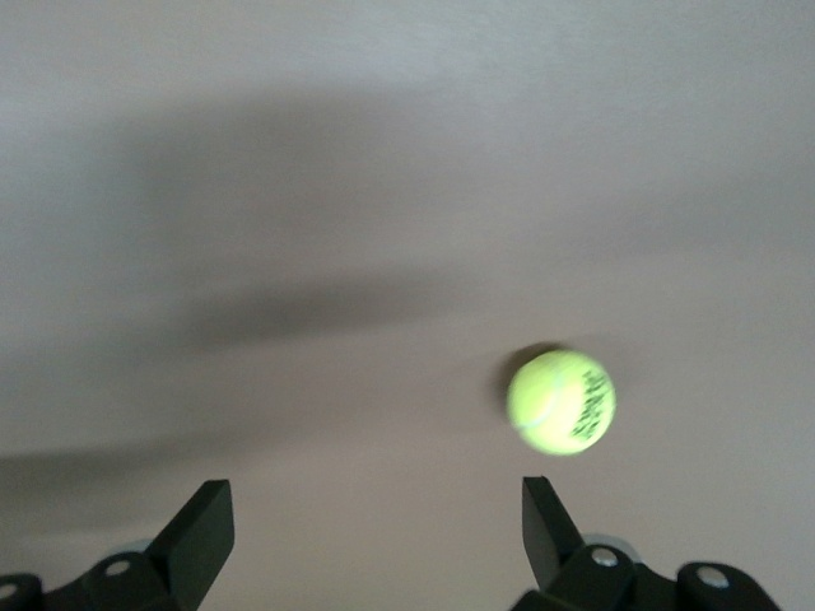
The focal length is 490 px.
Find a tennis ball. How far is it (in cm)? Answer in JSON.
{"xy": [562, 401], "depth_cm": 31.1}
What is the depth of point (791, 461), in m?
0.42
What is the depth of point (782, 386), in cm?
38.7
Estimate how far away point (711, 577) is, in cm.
9.4
